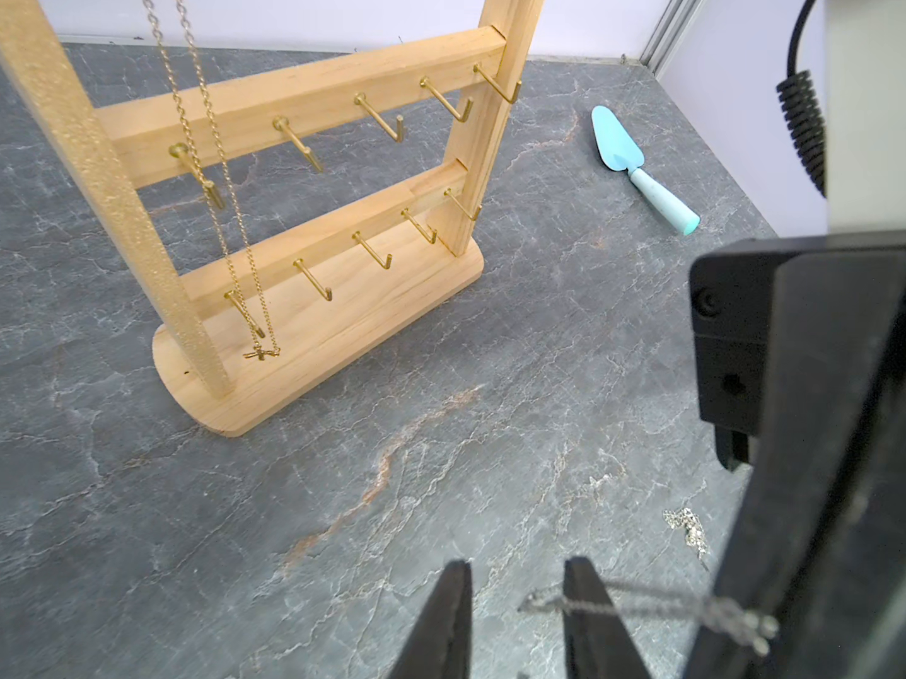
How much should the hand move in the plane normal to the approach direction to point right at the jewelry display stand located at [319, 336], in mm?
left 140 millimetres, down 50 millimetres

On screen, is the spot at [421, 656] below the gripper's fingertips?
yes

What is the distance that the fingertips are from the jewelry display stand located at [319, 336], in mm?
roughly 265 millimetres

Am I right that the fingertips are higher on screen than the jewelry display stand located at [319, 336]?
no

